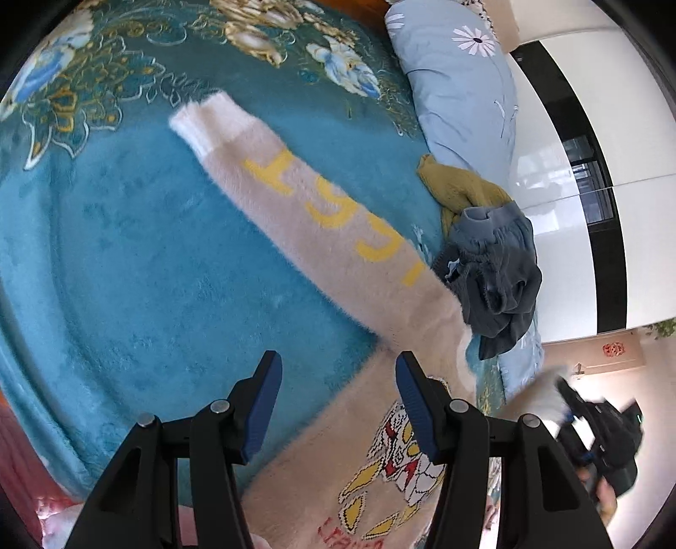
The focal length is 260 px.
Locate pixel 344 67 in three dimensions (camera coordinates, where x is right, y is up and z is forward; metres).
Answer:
(0.016, 0.436, 0.374)

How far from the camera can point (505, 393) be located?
0.641 meters

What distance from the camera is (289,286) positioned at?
0.733 feet

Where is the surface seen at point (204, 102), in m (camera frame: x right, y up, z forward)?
(-0.119, 0.166, 0.165)

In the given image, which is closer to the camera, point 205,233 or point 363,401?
point 205,233

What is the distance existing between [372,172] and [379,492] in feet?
1.363

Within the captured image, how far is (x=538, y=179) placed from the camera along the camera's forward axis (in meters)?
1.171

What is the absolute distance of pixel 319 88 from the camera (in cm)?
30.6

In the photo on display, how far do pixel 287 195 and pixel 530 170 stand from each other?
67.97 inches

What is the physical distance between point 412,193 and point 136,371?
0.452 m

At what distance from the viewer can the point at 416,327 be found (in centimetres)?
29.6

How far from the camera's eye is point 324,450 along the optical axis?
18.7 centimetres

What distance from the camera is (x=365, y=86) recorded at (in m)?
0.409

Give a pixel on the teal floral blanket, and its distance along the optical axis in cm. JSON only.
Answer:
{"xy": [126, 262], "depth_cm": 13.2}

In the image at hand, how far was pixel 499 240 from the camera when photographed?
0.427 metres

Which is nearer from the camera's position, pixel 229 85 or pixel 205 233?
pixel 205 233

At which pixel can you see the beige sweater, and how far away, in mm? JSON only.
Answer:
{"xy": [372, 456], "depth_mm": 220}

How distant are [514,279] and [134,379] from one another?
56.2 centimetres

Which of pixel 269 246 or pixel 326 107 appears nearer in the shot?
pixel 269 246
